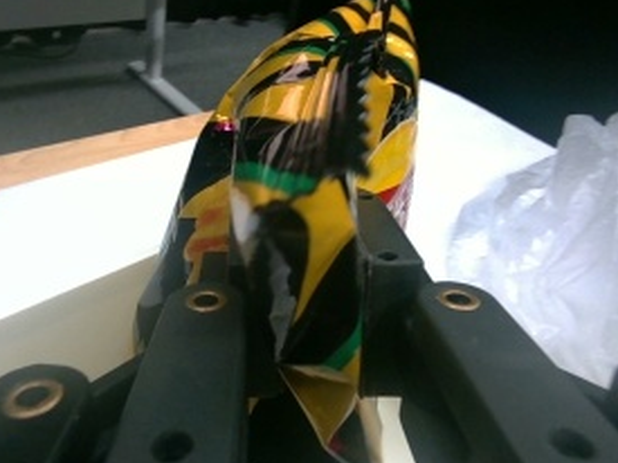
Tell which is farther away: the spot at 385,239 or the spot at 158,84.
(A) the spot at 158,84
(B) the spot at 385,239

A

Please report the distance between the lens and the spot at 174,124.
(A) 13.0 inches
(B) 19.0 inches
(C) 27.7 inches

B

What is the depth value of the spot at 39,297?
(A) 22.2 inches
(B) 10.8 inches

B

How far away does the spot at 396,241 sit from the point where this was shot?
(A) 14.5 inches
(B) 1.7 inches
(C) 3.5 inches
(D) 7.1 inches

C

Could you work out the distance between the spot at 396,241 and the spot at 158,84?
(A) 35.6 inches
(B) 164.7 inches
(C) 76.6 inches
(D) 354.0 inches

C

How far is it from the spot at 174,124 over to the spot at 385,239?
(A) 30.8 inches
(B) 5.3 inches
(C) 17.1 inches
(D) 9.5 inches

C

